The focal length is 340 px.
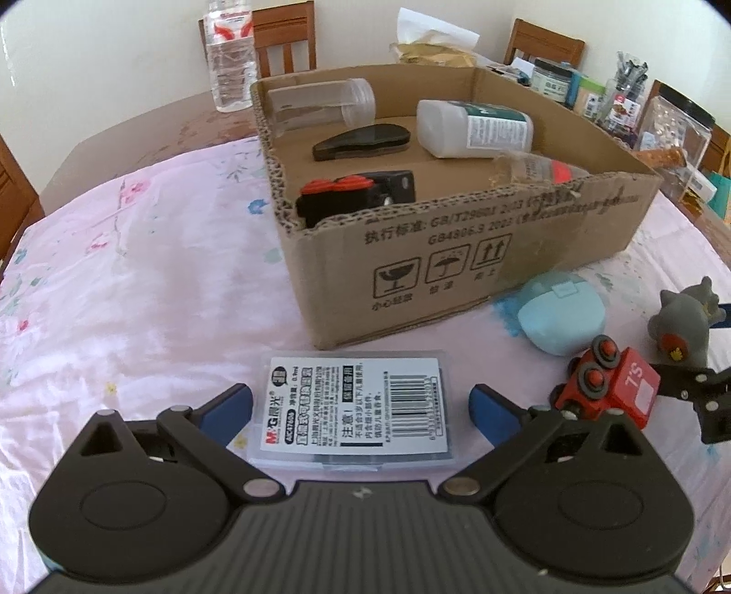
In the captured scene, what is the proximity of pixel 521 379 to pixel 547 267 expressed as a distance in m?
0.07

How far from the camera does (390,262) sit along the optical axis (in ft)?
0.41

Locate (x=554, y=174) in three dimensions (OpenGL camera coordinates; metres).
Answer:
(0.117, 0.080, -0.171)

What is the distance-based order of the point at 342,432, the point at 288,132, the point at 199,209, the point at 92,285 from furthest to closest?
the point at 288,132, the point at 199,209, the point at 92,285, the point at 342,432

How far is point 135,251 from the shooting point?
0.20m

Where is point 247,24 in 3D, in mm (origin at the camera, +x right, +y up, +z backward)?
(-141, 348, -293)

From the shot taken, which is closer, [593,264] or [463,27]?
[593,264]

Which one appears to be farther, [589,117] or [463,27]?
[463,27]

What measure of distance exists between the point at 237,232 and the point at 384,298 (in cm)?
12.8

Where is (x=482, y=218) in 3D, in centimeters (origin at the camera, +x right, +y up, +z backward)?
(4.7, 3.5, -12.4)

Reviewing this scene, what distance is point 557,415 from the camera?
83 millimetres

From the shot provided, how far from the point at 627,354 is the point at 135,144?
0.54 m

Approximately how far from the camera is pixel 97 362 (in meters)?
0.15

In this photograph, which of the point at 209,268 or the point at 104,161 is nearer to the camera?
the point at 209,268

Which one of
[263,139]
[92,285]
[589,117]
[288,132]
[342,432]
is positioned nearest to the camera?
[342,432]

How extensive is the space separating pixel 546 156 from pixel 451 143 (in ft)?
0.37

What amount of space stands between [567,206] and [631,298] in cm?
11.4

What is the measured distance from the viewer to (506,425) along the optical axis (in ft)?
0.34

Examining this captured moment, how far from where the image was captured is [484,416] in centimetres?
12.2

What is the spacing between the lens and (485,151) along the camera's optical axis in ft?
0.75

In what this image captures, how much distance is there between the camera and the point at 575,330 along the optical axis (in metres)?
0.15

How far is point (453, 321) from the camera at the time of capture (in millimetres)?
174

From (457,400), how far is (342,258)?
84 mm
